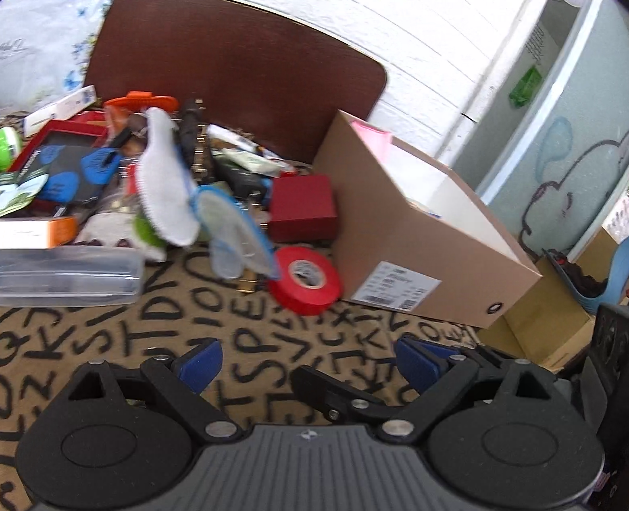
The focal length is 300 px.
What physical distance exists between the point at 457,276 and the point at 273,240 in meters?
0.199

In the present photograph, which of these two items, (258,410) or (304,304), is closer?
(258,410)

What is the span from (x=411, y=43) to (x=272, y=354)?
21.90 inches

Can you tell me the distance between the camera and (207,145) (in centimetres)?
30.8

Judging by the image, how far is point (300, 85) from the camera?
1.386 ft

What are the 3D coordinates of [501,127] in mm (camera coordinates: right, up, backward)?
(1157, 809, -1473)

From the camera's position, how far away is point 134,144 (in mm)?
257

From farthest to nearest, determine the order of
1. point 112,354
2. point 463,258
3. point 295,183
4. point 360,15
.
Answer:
1. point 360,15
2. point 295,183
3. point 463,258
4. point 112,354

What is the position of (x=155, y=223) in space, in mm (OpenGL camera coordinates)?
(-112, 24, -189)

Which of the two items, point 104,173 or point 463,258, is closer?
point 104,173

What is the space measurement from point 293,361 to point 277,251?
0.113 m

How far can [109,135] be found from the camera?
0.897 feet

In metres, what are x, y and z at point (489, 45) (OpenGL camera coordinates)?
(0.367, 0.446, -0.432)

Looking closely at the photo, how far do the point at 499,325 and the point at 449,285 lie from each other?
0.899m

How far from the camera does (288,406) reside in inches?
7.45

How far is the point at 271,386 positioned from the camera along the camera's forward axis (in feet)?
0.650

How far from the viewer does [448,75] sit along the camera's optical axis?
47.9cm

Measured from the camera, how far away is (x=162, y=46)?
1.093ft

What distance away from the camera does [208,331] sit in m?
0.209

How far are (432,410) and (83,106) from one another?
21.09 inches

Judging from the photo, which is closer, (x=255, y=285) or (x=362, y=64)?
(x=255, y=285)

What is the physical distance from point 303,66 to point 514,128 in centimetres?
177.5

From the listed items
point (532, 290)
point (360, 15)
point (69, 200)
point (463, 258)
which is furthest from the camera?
point (532, 290)
